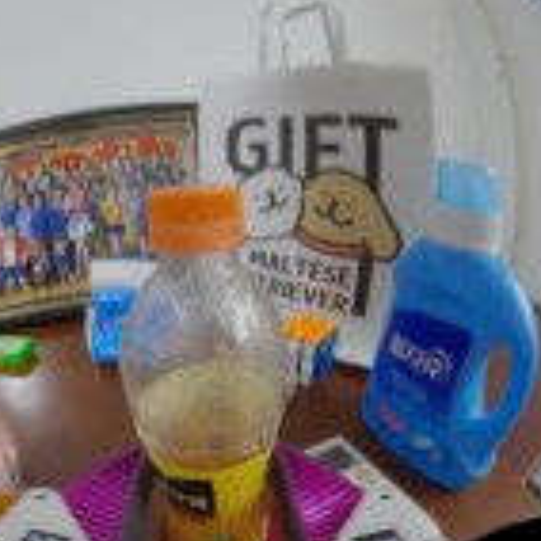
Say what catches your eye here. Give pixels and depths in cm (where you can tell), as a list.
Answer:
- small blue-capped container [123,306]
- clear plastic bottle [203,390]
- wooden table [55,401]: 28.1 cm
- blue detergent bottle [455,352]: 20.5 cm
- white gift bag [329,180]: 35.4 cm

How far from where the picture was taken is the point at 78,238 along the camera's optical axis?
0.478 meters

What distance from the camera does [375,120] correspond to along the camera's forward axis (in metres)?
0.306

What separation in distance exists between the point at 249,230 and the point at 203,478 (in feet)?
1.168

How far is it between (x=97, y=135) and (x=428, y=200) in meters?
0.503

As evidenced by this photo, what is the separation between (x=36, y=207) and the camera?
44.2cm

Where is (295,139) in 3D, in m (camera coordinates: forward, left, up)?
(0.364, -0.033, 0.152)

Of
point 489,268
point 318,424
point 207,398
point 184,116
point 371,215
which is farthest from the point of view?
point 184,116

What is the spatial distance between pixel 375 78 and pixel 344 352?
0.310 meters

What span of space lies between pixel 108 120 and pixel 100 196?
0.136 metres

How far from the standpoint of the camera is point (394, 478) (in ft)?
0.733

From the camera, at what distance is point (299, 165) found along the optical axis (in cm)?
37.0

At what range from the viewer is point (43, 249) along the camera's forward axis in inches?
17.84

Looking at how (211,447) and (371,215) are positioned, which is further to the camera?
(371,215)

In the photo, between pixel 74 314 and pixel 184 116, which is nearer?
pixel 74 314

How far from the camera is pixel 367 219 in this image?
0.340 metres

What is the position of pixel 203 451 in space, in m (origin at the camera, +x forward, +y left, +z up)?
(0.087, 0.019, -0.053)

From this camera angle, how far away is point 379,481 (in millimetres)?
203
